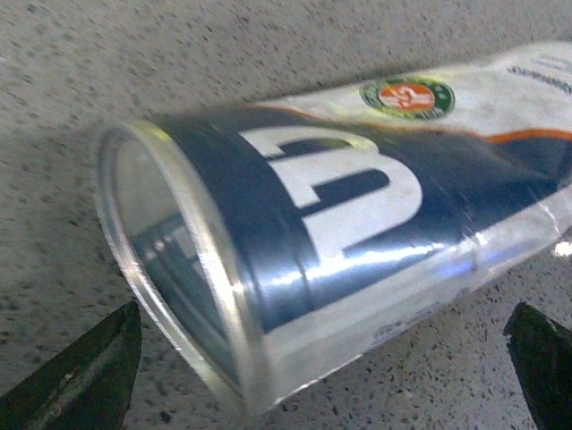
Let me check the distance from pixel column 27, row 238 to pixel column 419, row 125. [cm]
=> Estimated: 11.5 cm.
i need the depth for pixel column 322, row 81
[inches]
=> Pixel column 322, row 81 sits about 8.0 in away.
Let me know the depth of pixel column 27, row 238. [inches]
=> Its depth is about 4.9 in.
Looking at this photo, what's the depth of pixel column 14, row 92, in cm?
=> Close to 14.2 cm.
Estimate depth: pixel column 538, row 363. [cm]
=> Looks like 9.1 cm.
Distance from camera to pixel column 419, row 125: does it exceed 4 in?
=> yes
